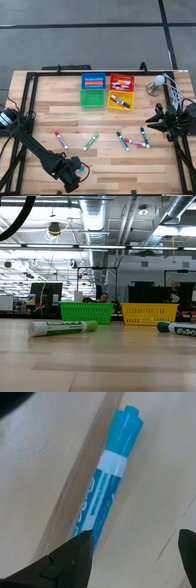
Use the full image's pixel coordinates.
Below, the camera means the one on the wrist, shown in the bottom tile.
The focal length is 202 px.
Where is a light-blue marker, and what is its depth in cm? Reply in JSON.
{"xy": [105, 484], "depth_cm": 12.7}
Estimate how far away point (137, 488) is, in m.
0.144
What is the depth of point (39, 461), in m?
0.128
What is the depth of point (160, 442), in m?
0.138
